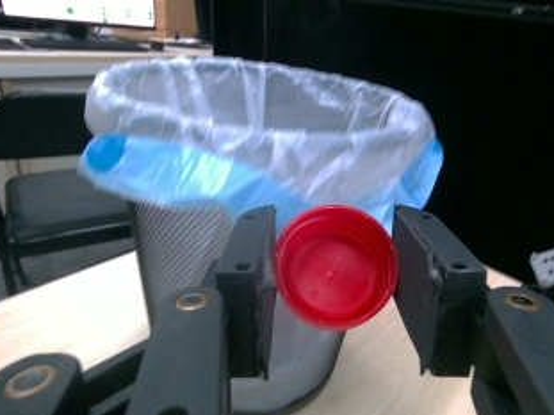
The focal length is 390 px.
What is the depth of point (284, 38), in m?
1.657
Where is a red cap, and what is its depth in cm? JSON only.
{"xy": [335, 260], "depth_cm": 10.7}
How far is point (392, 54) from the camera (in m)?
1.358
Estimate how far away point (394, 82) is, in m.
1.381
